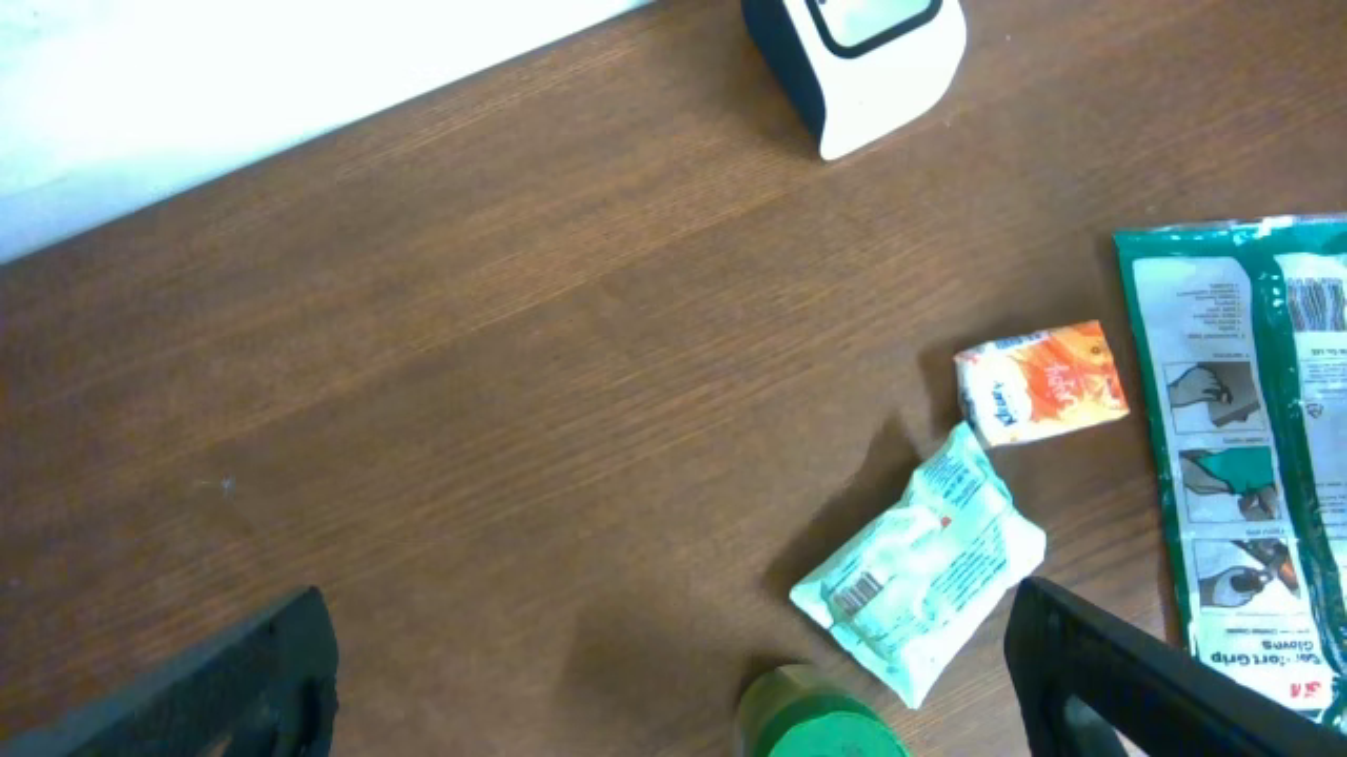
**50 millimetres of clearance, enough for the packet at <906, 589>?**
No

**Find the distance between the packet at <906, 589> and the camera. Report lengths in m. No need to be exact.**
0.34 metres or so.

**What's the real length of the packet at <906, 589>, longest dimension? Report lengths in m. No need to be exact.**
Roughly 0.11 metres.

